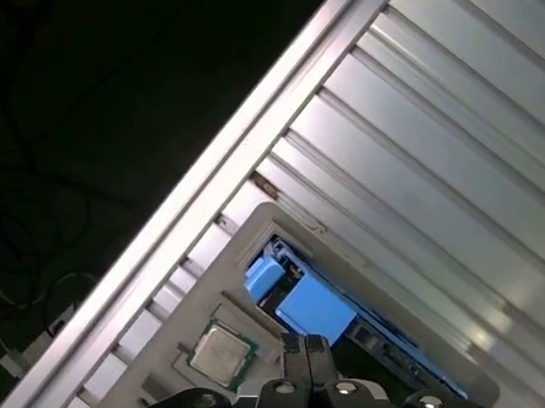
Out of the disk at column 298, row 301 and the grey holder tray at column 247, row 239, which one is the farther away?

The grey holder tray is deeper.

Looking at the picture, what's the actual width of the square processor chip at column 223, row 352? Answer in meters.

My estimate is 0.038 meters.

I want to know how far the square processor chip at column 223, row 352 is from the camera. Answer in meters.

0.328 meters or so.

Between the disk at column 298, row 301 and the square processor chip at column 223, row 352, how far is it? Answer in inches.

About 6.2 inches apart.

